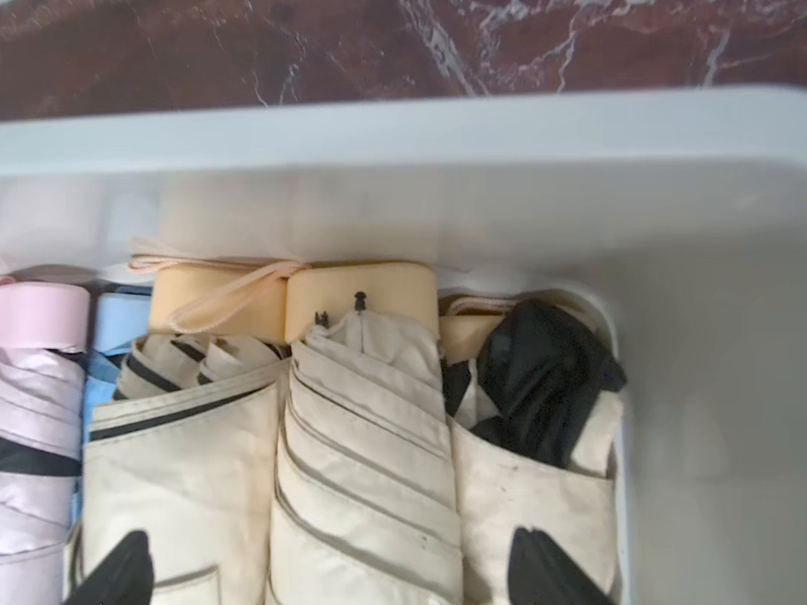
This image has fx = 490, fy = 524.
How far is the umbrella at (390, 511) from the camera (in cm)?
14.5
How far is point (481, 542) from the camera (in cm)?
15.2
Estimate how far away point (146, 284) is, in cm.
21.4
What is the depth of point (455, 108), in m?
0.089
